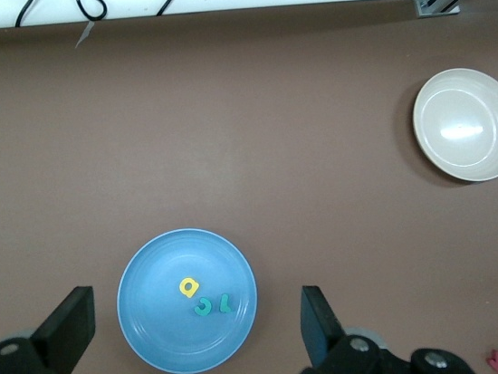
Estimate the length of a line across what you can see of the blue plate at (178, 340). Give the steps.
Actual size ≈ 19.7 cm
Edge pixels: (118, 301), (256, 301)
Apparent size = 256 - 118 = 138 px
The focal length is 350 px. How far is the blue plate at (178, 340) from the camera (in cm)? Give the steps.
Distance = focal length × actual size / apparent size = 350 × 19.7 / 138 = 50.0 cm
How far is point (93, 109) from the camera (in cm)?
55.6
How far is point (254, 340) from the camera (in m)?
0.516
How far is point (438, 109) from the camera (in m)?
0.600
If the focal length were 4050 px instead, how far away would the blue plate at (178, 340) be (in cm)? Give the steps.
Distance = focal length × actual size / apparent size = 4050 × 19.7 / 138 = 578.2 cm
